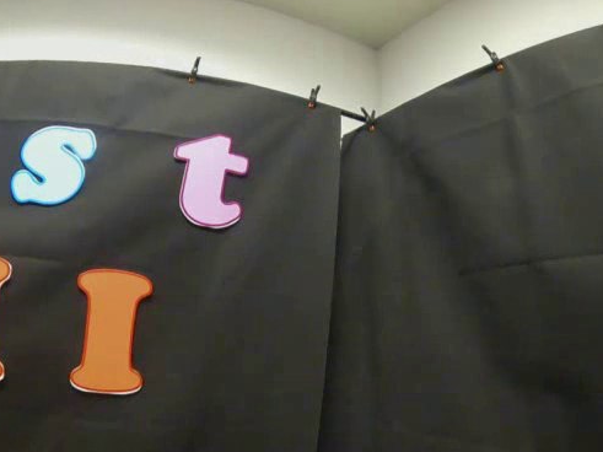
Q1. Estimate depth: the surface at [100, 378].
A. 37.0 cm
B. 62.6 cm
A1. B

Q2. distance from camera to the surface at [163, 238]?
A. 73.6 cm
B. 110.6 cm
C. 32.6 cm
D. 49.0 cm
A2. A

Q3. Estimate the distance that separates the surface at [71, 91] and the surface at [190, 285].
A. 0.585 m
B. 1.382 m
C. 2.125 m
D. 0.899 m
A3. A

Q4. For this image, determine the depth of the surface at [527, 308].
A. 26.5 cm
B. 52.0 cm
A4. B

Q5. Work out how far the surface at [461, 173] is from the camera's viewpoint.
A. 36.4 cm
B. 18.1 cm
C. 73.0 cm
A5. C

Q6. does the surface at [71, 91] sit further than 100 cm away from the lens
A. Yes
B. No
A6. B

